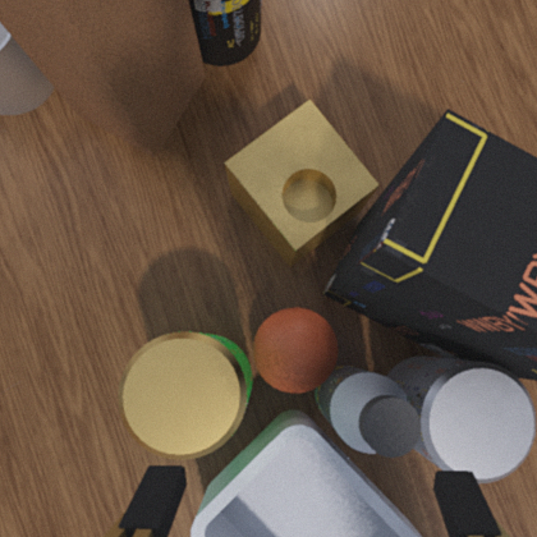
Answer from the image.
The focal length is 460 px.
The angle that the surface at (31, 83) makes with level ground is 87°.
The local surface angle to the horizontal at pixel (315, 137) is 0°.
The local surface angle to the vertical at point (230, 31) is 1°.
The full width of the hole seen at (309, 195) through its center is 4 centimetres.
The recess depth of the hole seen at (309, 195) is 2 centimetres.
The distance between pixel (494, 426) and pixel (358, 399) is 9 centimetres.
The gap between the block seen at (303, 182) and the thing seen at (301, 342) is 4 centimetres.
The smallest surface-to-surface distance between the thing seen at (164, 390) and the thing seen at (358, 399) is 5 centimetres.
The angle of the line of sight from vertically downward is 9°.
